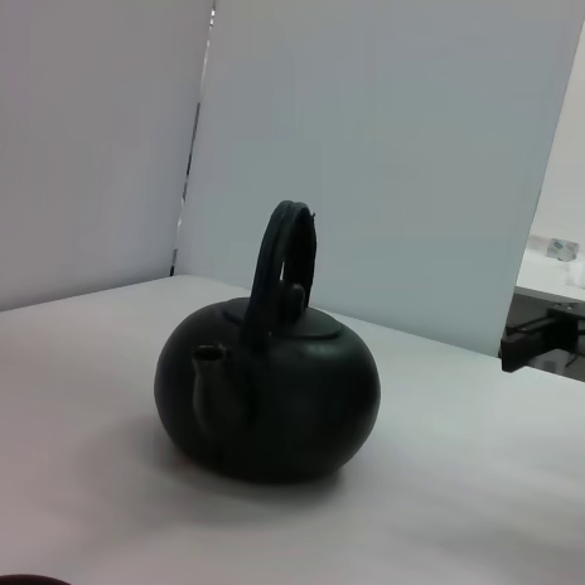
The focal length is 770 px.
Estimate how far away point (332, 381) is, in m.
0.420
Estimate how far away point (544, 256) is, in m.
2.301
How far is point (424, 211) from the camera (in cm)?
83.8
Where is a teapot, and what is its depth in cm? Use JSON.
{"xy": [271, 383], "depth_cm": 40.4}
